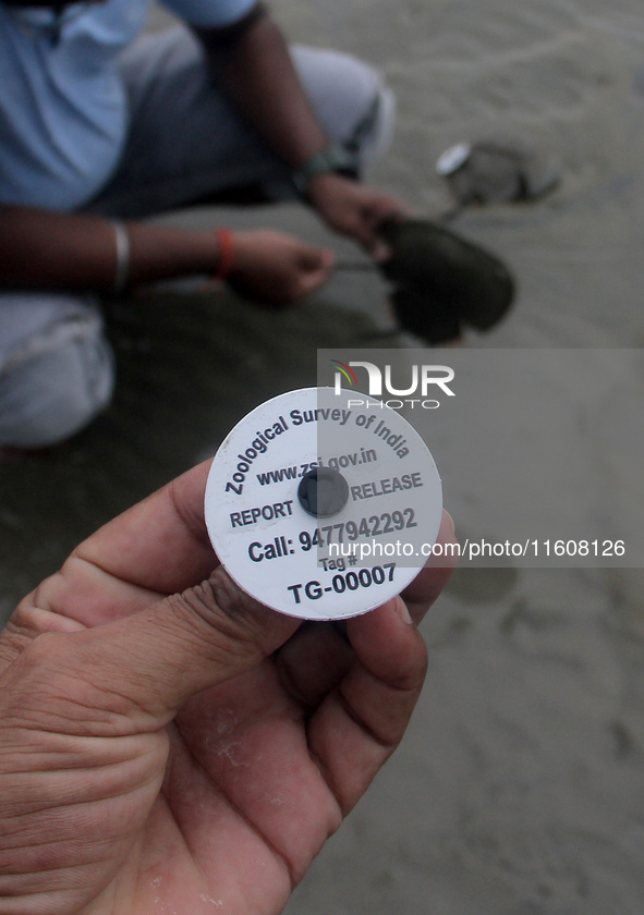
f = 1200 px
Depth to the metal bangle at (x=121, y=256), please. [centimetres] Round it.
105
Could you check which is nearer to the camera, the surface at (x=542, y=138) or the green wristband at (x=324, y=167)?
green wristband at (x=324, y=167)
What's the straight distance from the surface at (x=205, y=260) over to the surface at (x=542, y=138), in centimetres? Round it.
48
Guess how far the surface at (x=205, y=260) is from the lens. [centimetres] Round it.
112
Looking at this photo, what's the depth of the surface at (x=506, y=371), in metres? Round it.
1.15
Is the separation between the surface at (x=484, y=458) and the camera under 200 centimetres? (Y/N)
Y.
